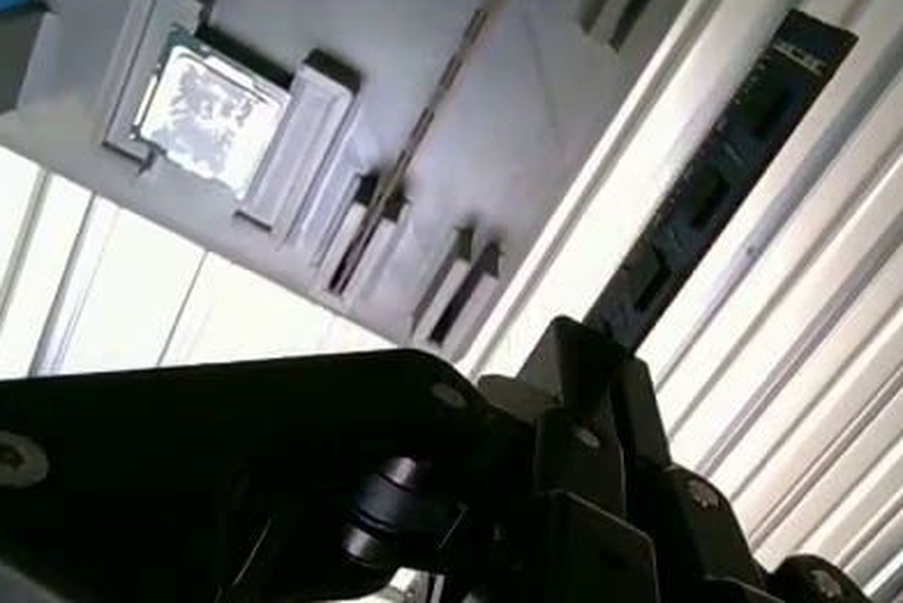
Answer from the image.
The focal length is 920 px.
Someone sees this photo reflected in a mirror. Which half, left or right, should they look at to find the ram at (x=721, y=155)?

left

For a person standing where the camera is and facing the same way, which hand, left or right, is farther from the ram at (x=721, y=155)?

left

